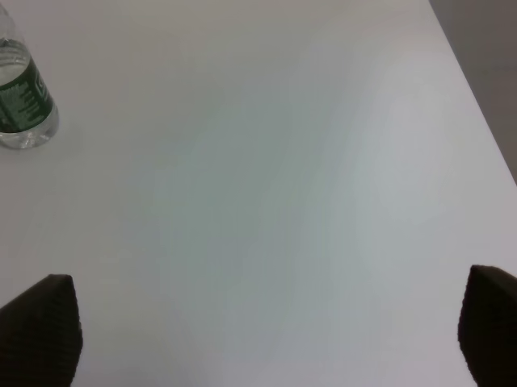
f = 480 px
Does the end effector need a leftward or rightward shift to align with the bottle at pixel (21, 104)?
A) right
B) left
B
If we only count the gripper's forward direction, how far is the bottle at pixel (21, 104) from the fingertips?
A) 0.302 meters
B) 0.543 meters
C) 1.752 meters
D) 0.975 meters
A
